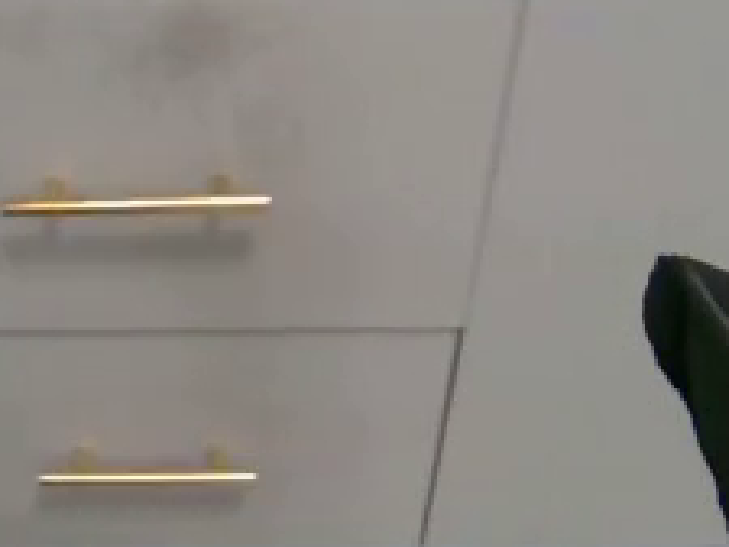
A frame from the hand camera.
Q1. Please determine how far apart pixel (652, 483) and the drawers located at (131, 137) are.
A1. 45 cm

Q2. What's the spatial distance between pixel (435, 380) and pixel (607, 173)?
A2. 17 cm

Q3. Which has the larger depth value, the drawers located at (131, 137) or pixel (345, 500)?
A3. Pixel (345, 500)

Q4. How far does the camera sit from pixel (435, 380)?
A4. 70 cm

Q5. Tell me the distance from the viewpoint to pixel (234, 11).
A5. 54 cm

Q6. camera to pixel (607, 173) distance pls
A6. 62 cm

